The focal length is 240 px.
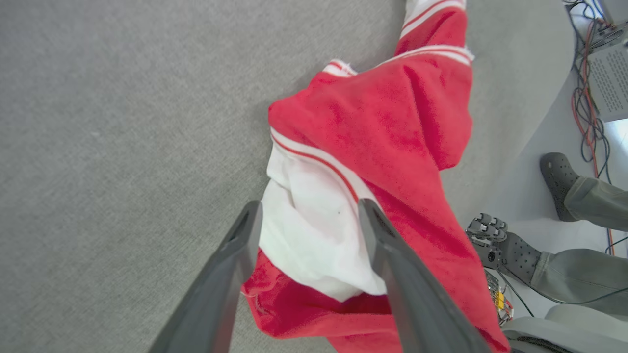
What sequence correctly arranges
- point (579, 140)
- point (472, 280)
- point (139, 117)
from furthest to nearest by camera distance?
point (579, 140)
point (139, 117)
point (472, 280)

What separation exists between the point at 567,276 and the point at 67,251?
3.363 feet

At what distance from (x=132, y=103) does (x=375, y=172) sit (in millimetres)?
163

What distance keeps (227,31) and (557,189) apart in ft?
3.618

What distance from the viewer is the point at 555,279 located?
65.0 centimetres

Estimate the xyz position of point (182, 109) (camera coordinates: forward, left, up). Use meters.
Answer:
(0.165, 0.090, 0.041)

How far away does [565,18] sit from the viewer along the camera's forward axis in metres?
0.355

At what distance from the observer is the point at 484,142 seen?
280 mm

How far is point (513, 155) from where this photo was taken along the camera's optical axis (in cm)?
31.7

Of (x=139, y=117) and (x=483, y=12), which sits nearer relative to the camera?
(x=139, y=117)

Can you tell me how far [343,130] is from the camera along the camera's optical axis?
145mm

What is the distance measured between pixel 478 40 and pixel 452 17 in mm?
124

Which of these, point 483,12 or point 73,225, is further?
point 483,12

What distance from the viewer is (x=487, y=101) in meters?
0.278

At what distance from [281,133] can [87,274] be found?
0.507 ft

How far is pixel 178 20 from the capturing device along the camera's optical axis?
0.551 ft

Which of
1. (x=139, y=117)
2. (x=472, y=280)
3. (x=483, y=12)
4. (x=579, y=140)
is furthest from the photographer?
(x=579, y=140)

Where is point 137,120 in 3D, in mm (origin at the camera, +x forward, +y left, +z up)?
(157, 116, 32)

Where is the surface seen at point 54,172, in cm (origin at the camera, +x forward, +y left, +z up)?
(14.4, 16.2, -0.2)

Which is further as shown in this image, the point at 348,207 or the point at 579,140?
the point at 579,140

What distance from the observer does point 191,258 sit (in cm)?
16.6

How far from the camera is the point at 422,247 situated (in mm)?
137

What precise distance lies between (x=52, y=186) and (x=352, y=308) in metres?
0.208
